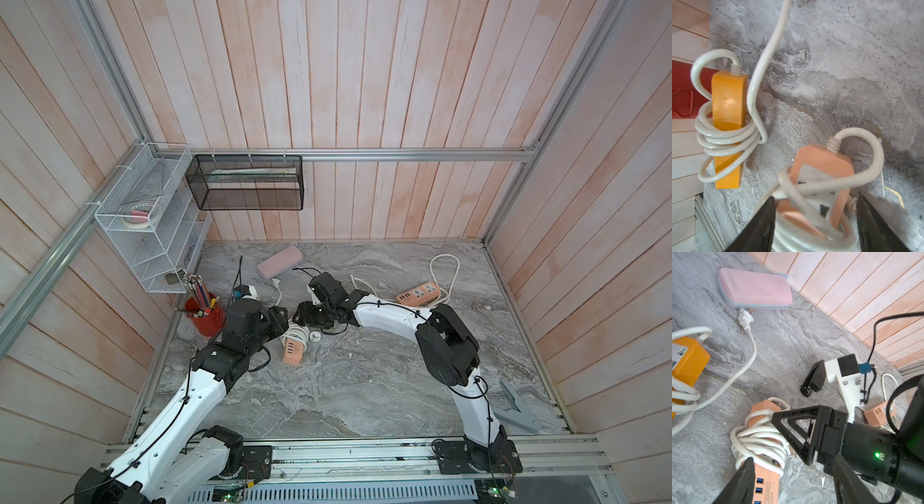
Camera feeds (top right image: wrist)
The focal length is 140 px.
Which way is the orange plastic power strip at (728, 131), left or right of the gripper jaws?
Hmm, left.
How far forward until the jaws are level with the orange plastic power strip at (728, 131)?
Around 8.3 cm forward.
